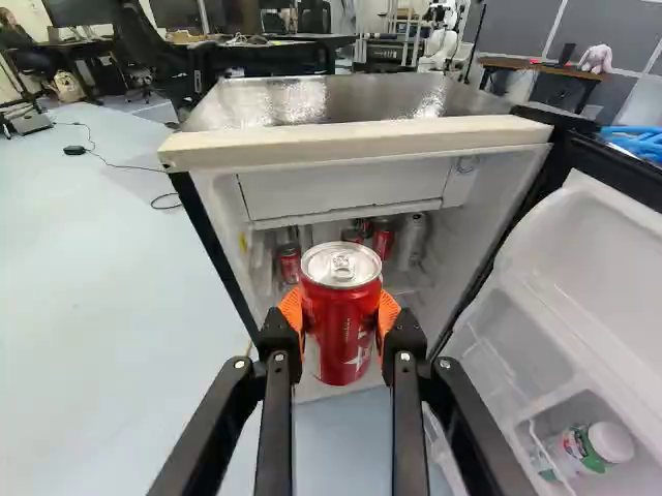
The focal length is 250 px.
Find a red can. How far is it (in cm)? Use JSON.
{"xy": [341, 331], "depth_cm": 17.5}
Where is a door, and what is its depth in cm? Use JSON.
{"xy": [611, 258], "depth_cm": 25.8}
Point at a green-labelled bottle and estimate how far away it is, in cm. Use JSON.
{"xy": [611, 443], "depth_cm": 25.6}
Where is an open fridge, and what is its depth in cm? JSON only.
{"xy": [357, 142], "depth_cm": 25.6}
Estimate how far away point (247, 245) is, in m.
0.390
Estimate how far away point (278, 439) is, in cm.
9.1
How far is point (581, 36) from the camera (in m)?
2.126
